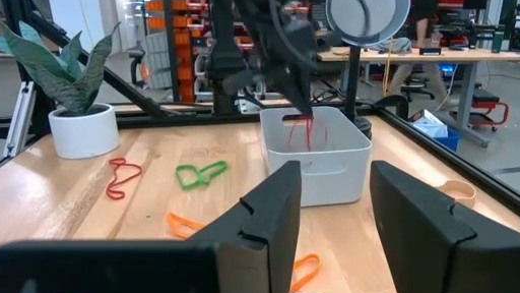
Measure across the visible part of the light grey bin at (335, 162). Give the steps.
True span ≈ 13.1 cm
Opposite edges: (266, 158), (369, 154)
Span in the image = √((369 − 266)² + (158 − 154)²) = 103 px
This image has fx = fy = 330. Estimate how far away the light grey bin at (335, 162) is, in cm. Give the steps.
Depth = focal length × true span ÷ span in the image = 330 × 13.1 ÷ 103 = 42.0 cm
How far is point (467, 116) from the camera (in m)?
3.013
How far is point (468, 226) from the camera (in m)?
0.063
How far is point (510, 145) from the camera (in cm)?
279.4
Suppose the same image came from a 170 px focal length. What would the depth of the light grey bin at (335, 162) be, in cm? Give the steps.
Depth = focal length × true span ÷ span in the image = 170 × 13.1 ÷ 103 = 21.6 cm
